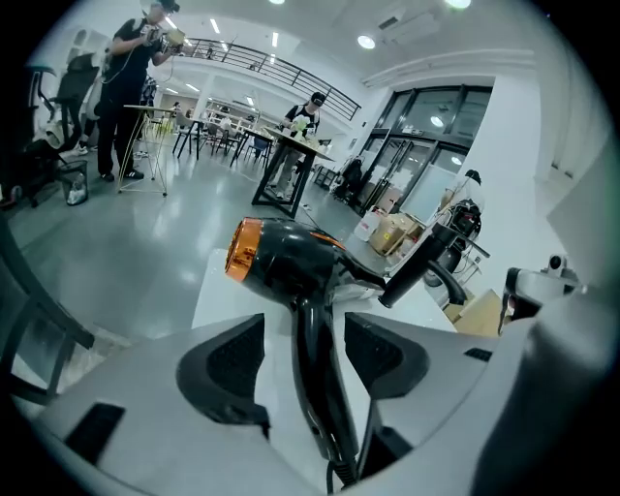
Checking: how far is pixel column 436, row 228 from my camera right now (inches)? roughly 7.4 inches
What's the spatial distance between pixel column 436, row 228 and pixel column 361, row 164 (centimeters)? roughly 451.8 centimeters
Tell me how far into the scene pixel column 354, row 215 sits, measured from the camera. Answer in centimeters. roughly 343.4 centimeters
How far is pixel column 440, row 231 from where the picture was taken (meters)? roughly 0.181 meters
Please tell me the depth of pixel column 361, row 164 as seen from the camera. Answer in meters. roughly 3.824 meters
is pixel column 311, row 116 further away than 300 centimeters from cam no
